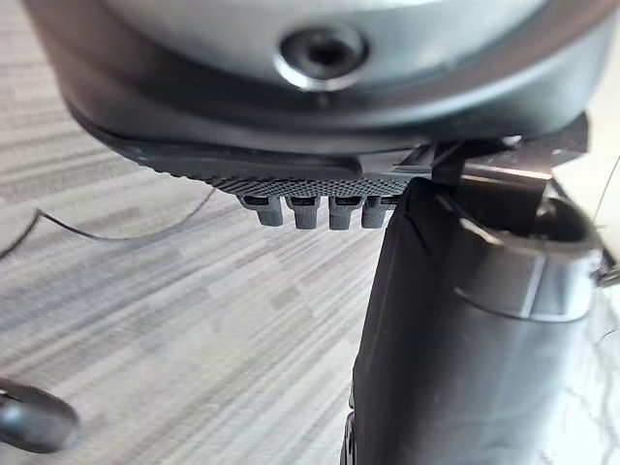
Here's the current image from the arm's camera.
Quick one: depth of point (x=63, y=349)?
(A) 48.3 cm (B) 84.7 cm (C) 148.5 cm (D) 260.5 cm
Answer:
(A) 48.3 cm
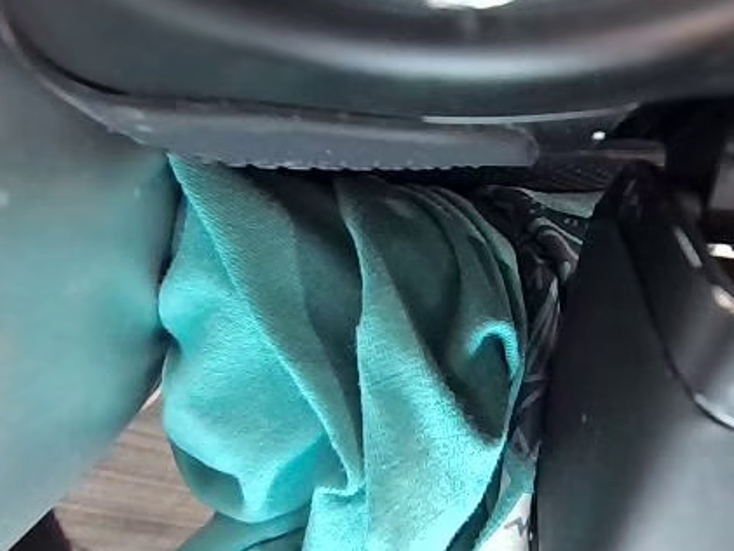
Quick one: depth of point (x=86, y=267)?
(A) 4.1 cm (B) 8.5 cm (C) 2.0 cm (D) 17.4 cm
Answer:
(B) 8.5 cm
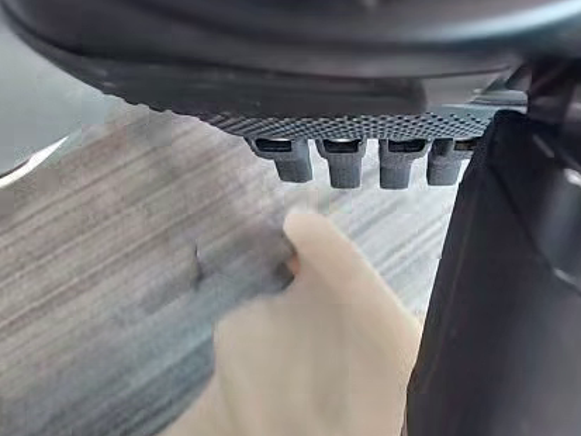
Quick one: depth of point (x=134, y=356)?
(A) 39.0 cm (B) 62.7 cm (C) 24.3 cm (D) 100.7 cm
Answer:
(B) 62.7 cm
